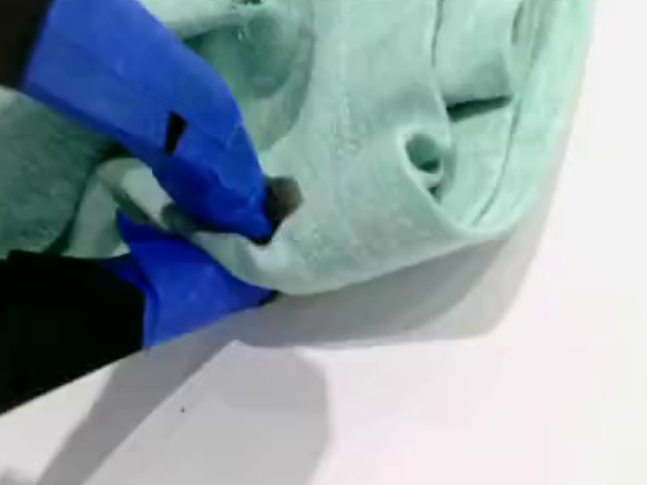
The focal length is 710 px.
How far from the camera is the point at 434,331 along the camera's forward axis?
0.447 feet

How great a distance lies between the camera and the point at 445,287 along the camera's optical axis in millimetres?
140

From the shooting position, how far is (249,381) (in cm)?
14.9

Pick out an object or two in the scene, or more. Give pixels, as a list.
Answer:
- table (563, 475)

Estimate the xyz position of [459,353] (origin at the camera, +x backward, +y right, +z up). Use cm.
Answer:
(-13.1, 2.5, -2.3)

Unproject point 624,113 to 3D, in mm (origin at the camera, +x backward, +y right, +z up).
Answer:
(-143, 59, 28)

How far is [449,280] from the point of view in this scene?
5.52 inches

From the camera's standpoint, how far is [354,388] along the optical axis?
0.450 feet

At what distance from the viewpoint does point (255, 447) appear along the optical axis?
14.0 centimetres

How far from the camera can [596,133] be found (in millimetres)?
143

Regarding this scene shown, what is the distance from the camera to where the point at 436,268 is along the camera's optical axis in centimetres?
14.3
